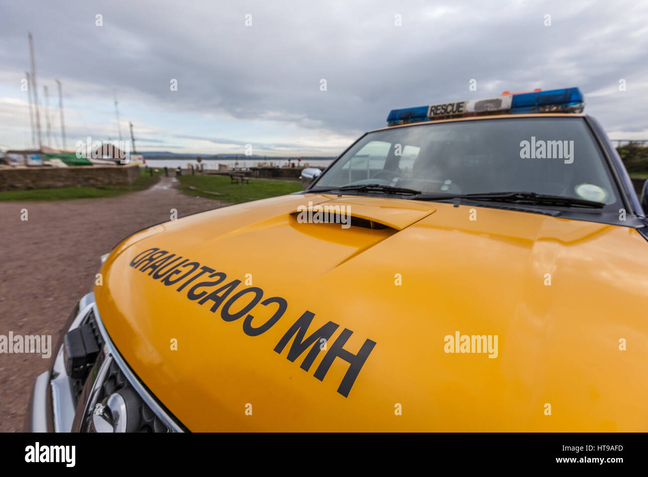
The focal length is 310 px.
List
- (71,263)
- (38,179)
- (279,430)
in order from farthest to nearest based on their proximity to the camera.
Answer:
(38,179) → (71,263) → (279,430)

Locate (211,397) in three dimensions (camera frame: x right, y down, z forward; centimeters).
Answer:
(-25, 35, 69)

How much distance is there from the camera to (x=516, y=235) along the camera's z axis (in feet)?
3.69

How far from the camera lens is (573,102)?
2.61 m

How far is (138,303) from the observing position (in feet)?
3.43

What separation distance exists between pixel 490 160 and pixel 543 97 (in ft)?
5.10

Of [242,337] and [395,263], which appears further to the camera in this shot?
[395,263]

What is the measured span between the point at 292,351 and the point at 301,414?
0.45 ft

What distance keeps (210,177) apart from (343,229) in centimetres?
2777

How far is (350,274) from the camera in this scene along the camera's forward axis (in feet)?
3.07

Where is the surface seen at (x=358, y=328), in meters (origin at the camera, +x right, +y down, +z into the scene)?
(0.08, 0.21, 0.73)

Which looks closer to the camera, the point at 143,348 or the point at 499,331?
the point at 499,331

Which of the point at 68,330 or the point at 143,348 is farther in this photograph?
the point at 68,330

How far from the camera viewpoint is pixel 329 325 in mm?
749

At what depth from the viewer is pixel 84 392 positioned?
3.33 ft

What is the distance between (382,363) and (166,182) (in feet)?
79.6

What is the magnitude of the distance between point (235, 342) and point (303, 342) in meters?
0.18

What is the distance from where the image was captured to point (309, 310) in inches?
31.5

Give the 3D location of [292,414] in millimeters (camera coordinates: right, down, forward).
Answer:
(-62, 344, 615)

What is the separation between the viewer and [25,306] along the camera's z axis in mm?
3199

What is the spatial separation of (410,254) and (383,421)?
1.84 ft

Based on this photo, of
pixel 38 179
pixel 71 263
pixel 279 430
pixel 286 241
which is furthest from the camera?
pixel 38 179

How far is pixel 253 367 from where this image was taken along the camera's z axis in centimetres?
70
